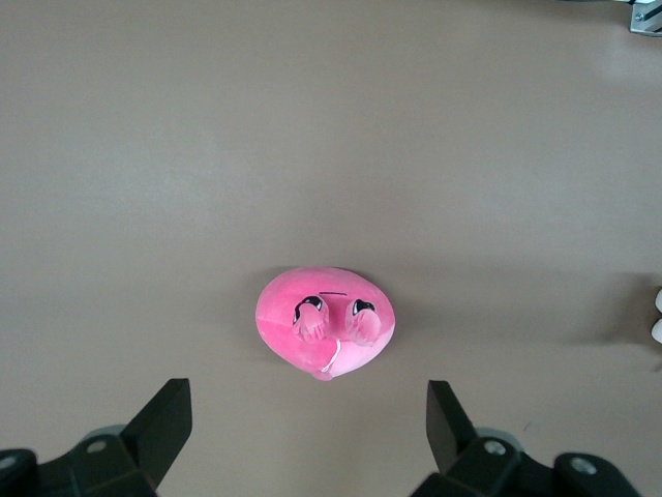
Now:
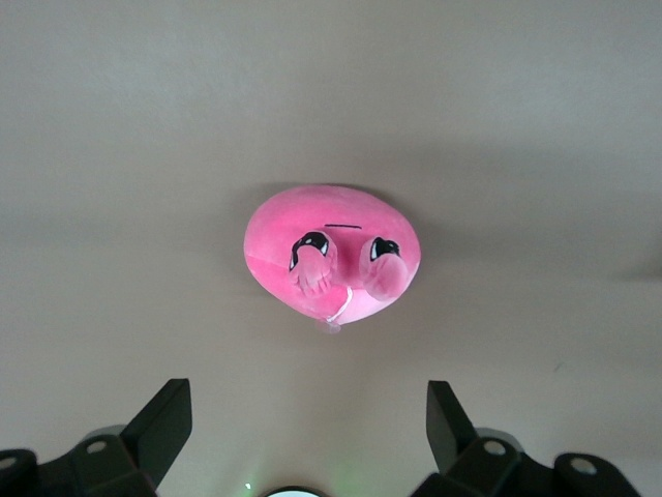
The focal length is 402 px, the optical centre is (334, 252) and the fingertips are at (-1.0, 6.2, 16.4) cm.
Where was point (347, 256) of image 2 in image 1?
[335, 314]
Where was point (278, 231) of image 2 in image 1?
[284, 298]
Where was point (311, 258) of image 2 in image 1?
[310, 312]
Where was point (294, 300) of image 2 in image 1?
[294, 355]
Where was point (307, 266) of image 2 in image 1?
[307, 318]
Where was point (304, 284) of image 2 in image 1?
[304, 331]
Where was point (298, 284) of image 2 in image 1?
[299, 334]
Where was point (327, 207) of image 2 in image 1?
[321, 280]
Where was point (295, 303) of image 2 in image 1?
[295, 358]
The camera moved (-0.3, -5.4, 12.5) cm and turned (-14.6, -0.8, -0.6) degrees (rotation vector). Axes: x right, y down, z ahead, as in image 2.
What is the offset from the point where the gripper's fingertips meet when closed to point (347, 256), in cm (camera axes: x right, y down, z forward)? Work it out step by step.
In image 1: (335, 314)
Lens distortion: small
Without the rotation = (335, 314) rotated by (14.6, 0.8, 0.6) degrees = (341, 211)
Disparity in y = 211 − 256 = -45 px
Pixels from centre = 211 − 252 = -41 px
Depth = (focal length × move down − pixels from centre × move ahead) / disparity = (402 × (-5.4) − (-41) × 12.5) / (-45) = (-2170.8 − (-512.5)) / (-45) = -1658.3 / (-45) = 36.9 cm
Right of the camera = (x − centre x) × depth / focal length = (347 − 334) × 36.9 / 402 = 1.2 cm
Down from the camera = (y − centre y) × depth / focal length = (256 − 252) × 36.9 / 402 = 0.4 cm
Offset = (right, down, depth) − fingertips = (1.2, 0.4, 36.9) − (-1.0, 6.2, 16.4) = (2.2, -5.8, 20.5) cm
Between the fingers? no
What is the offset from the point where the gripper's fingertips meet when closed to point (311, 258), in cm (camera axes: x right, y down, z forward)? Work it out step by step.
In image 1: (310, 312)
Lens distortion: small
Without the rotation = (310, 312) rotated by (14.6, 0.8, 0.6) degrees = (316, 209)
Disparity in y = 209 − 258 = -49 px
Pixels from centre = 209 − 252 = -43 px
Depth = (focal length × move down − pixels from centre × move ahead) / disparity = (402 × (-5.4) − (-43) × 12.5) / (-49) = (-2170.8 − (-537.5)) / (-49) = -1633.3 / (-49) = 33.3 cm
Right of the camera = (x − centre x) × depth / focal length = (311 − 334) × 33.3 / 402 = -1.9 cm
Down from the camera = (y − centre y) × depth / focal length = (258 − 252) × 33.3 / 402 = 0.5 cm
Offset = (right, down, depth) − fingertips = (-1.9, 0.5, 33.3) − (-1.0, 6.2, 16.4) = (-0.9, -5.7, 16.9) cm
Between the fingers? no
